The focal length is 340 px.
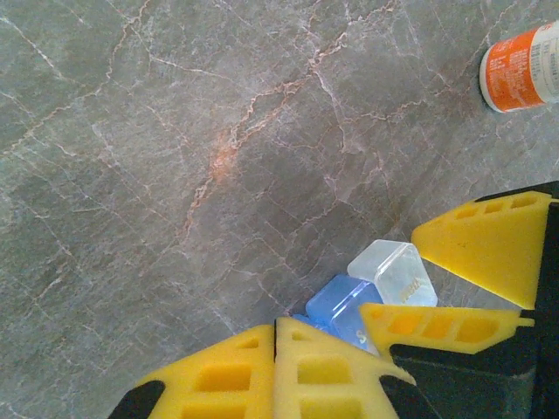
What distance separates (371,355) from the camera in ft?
0.226

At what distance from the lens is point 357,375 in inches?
2.46

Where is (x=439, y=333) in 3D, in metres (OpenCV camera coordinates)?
(0.052, 0.039, 0.107)

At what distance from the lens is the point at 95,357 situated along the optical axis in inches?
4.65

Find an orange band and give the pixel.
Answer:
(522, 63)

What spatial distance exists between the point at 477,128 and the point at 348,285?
0.144 meters

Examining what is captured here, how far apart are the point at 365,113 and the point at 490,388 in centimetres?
12.7

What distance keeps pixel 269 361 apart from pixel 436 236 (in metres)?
0.137

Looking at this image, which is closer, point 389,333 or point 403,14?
point 389,333

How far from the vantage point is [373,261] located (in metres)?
0.157

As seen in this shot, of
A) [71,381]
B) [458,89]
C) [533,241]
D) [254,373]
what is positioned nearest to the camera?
[254,373]

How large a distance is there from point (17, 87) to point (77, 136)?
21mm

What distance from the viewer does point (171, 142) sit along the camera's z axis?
0.418ft

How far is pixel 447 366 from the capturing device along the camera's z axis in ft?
0.305

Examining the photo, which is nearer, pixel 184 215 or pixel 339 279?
pixel 184 215

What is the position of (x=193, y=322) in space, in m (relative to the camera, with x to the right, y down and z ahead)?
(-0.032, 0.044, 0.134)

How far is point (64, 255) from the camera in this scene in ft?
0.369

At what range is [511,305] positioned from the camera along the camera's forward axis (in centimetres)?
24.4
